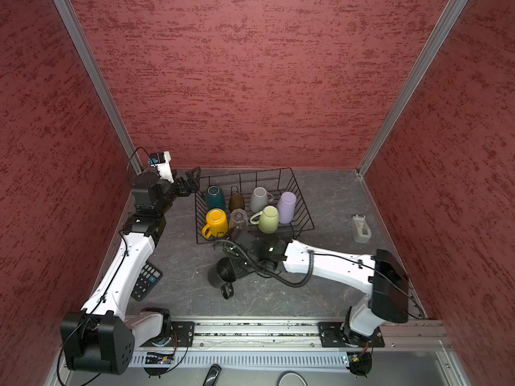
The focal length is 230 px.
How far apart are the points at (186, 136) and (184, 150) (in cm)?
8.3
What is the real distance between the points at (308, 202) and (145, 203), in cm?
78.1
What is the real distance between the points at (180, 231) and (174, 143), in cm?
43.7
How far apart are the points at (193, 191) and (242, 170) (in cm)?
58.1
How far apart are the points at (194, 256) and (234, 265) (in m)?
0.299
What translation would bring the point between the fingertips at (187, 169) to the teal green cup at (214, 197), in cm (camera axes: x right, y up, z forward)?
6.8, -9.5, 19.2
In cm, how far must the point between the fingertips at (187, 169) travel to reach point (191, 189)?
9.6
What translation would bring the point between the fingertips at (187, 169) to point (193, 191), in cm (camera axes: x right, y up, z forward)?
3.3, -7.1, -6.2
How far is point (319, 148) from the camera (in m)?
1.175
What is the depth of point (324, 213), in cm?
106.4
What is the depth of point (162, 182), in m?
0.566
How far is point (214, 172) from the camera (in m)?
1.231
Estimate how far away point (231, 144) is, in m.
1.152
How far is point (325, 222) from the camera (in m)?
1.042
